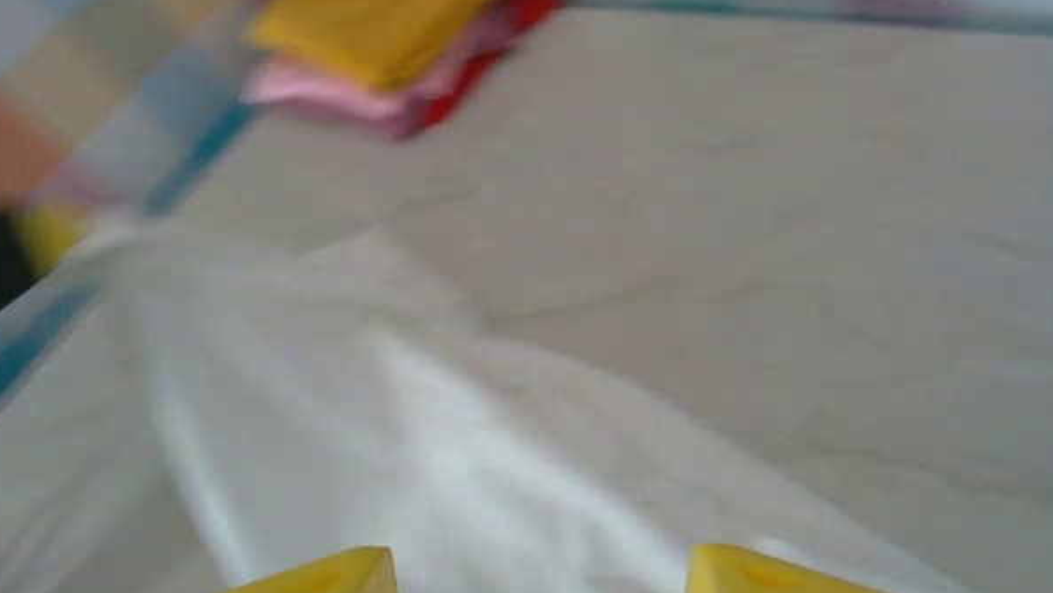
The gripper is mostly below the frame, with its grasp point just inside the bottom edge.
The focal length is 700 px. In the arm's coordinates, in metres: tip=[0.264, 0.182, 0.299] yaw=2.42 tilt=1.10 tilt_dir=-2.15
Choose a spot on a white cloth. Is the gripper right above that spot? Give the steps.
White cloth: at (503, 477)
Spot straight below the gripper: below the image
Gap right in the image ~ -0.106 m
Gap up in the image ~ 0.145 m
Image right, in the arm's axes = (cos(yaw), sin(yaw)) = (cos(2.42), sin(2.42)) = (-0.751, 0.661)
Image up, in the arm's axes = (-sin(yaw), cos(yaw)) = (-0.661, -0.751)
Move = gap right * image right + gap up * image up = -0.106 * (-0.751, 0.661) + 0.145 * (-0.661, -0.751) = (-0.016, -0.179) m
New position = tip + move = (0.264, 0.182) + (-0.016, -0.179) = (0.248, 0.003) m
Length of the move = sqrt((-0.016)**2 + (-0.179)**2) = 0.180 m
Lined up (within 0.02 m)? 0.180 >= 0.02, so no
